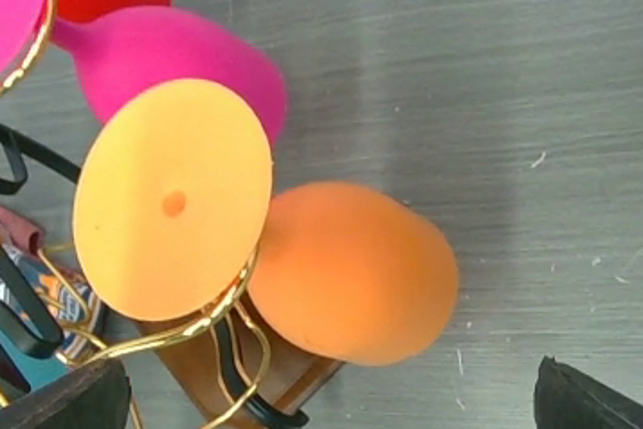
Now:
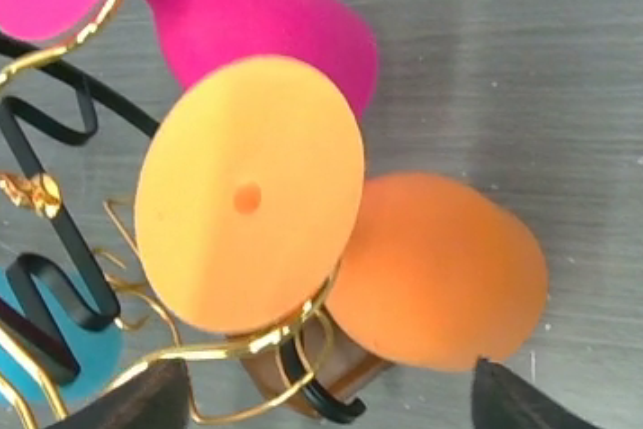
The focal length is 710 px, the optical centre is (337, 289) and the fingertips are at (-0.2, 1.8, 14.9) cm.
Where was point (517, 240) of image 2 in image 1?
[427, 238]
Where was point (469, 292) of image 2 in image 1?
[385, 282]
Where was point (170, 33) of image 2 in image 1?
[91, 77]
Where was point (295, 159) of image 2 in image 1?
[213, 164]
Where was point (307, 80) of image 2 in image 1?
[218, 95]
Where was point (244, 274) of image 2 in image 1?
[175, 267]
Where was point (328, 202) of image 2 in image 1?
[245, 200]
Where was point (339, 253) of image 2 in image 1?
[260, 238]
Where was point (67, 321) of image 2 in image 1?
[15, 350]
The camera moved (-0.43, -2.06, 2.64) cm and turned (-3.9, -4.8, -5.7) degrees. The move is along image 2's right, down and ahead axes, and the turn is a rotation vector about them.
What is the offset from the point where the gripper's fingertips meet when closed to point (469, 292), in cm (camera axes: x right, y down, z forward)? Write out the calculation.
In image 1: (385, 282)
Lens distortion: small
Without the rotation = (385, 282) rotated by (3.9, 4.8, 5.7) degrees = (448, 241)
Disparity in y = 241 − 292 = -51 px
Pixels from centre = 241 − 289 = -48 px
Depth = (focal length × move down − pixels from centre × move ahead) ÷ disparity = (710 × (-2.06) − (-48) × 2.64) ÷ (-51) = (-1462.6 − (-126.72)) ÷ (-51) = -1335.88 ÷ (-51) = 26.2 cm
Right of the camera = (x − centre x) × depth ÷ focal length = (469 − 337) × 26.2 ÷ 710 = 4.9 cm
Down from the camera = (y − centre y) × depth ÷ focal length = (292 − 289) × 26.2 ÷ 710 = 0.1 cm
Offset = (right, down, depth) − fingertips = (4.9, 0.1, 26.2) − (-0.2, 1.8, 14.9) = (5.1, -1.7, 11.3) cm
Between the fingers? no
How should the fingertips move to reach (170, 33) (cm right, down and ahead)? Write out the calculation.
In image 1: (91, 77)
Lens distortion: small
Without the rotation = (91, 77) rotated by (3.9, 4.8, 5.7) degrees = (175, 8)
Disparity in y = 8 − 33 = -25 px
Pixels from centre = 8 − 289 = -281 px
Depth = (focal length × move down − pixels from centre × move ahead) ÷ disparity = (710 × (-2.06) − (-281) × 2.64) ÷ (-25) = (-1462.6 − (-741.84)) ÷ (-25) = -720.76 ÷ (-25) = 28.8 cm
Right of the camera = (x − centre x) × depth ÷ focal length = (170 − 337) × 28.8 ÷ 710 = -6.8 cm
Down from the camera = (y − centre y) × depth ÷ focal length = (33 − 289) × 28.8 ÷ 710 = -10.4 cm
Offset = (right, down, depth) − fingertips = (-6.8, -10.4, 28.8) − (-0.2, 1.8, 14.9) = (-6.6, -12.2, 13.9) cm
Between the fingers? no
